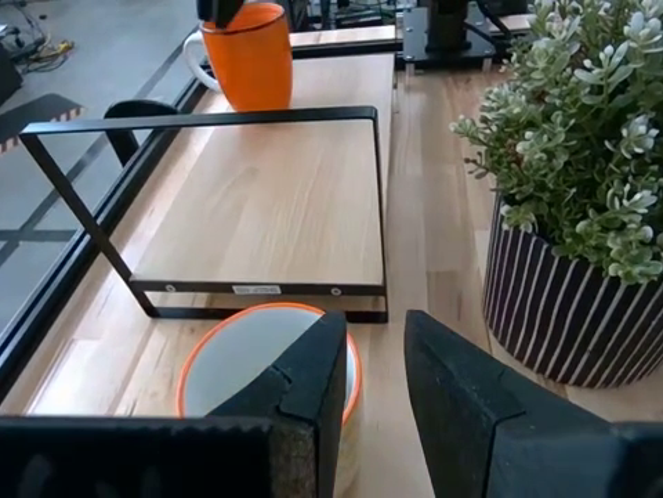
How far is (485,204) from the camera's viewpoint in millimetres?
433

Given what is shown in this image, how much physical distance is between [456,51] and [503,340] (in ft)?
1.559

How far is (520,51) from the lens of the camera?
0.754 feet

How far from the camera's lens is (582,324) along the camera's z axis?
247mm

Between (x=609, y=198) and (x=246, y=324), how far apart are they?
18.1 cm

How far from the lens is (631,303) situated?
8.78 inches

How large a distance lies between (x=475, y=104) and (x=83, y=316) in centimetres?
50.2

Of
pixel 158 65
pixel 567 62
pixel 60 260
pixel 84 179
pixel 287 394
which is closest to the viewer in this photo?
pixel 287 394

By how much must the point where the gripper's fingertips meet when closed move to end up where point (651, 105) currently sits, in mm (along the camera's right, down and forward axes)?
(117, -78, 68)

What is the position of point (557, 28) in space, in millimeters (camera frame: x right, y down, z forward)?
(100, -98, 196)

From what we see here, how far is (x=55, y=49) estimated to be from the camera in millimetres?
3680

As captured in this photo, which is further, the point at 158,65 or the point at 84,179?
the point at 158,65

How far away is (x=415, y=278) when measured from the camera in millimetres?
378

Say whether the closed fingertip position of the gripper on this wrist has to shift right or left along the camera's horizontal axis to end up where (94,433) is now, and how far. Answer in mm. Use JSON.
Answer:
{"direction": "left", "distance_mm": 31}

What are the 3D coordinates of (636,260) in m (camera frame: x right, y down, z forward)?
(0.124, 0.005, 0.178)

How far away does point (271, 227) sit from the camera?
377 mm

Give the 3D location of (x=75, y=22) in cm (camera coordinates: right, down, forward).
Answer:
(-243.9, -215.1, 427.8)

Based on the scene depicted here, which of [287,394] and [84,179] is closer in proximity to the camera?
[287,394]

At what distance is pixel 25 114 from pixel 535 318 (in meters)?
3.546

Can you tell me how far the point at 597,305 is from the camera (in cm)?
23.2

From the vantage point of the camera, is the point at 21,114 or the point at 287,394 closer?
the point at 287,394

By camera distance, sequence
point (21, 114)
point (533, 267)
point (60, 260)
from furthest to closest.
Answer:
point (21, 114) → point (60, 260) → point (533, 267)

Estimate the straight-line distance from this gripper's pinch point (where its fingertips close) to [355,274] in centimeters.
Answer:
21.9

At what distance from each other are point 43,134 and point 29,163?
2.654 metres

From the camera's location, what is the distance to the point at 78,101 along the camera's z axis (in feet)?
9.798

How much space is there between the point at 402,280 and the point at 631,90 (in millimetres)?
228

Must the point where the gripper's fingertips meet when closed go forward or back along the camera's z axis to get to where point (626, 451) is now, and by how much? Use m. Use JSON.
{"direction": "back", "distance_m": 0.074}
